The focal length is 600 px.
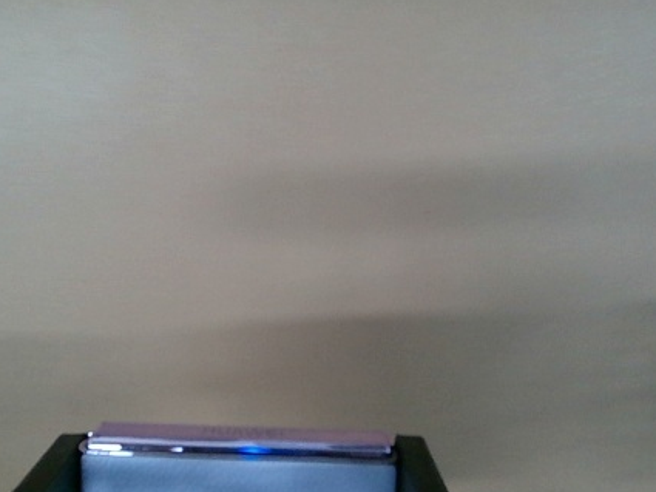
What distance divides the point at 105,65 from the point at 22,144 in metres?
0.06

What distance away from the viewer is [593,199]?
301 mm

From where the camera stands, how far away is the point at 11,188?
0.898ft

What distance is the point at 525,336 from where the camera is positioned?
0.31 meters

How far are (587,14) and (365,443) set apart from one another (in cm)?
23.7

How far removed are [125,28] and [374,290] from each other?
0.17 metres

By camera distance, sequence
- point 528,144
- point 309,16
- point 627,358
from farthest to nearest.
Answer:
point 627,358 > point 528,144 > point 309,16

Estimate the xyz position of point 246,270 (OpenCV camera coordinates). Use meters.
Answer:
(-0.040, 0.012, 0.292)

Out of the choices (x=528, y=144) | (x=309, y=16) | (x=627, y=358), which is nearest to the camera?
(x=309, y=16)

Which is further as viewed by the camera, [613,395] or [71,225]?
[613,395]

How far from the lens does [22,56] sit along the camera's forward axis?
26.3cm

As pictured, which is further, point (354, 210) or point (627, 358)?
point (627, 358)

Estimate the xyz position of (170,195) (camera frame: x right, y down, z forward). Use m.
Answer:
(-0.076, -0.024, 0.282)

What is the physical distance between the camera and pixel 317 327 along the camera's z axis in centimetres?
30.1

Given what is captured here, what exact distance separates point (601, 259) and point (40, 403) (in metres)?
0.29

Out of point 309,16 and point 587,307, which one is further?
point 587,307

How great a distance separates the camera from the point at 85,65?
0.27 m

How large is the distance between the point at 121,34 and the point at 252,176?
3.47 inches

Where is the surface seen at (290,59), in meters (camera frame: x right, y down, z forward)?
(-0.017, -0.086, 0.275)

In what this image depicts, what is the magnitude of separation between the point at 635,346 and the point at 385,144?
16.8 cm

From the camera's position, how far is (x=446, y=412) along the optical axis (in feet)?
1.04

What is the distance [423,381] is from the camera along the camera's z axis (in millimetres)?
312

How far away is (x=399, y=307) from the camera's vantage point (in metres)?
0.30
